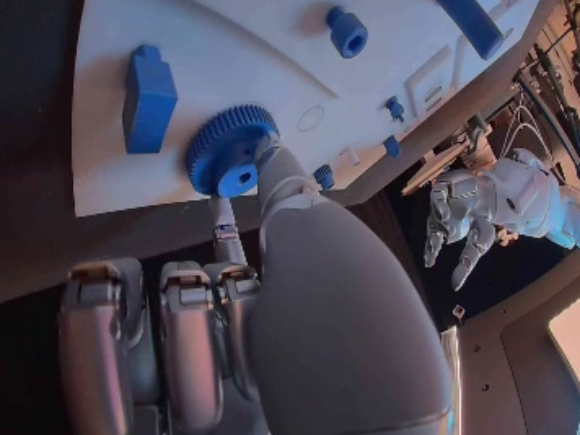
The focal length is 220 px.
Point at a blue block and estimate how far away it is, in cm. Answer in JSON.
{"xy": [147, 98], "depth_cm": 5.2}
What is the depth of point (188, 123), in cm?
9.7
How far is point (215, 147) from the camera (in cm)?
10.8
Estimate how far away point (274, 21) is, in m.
0.062
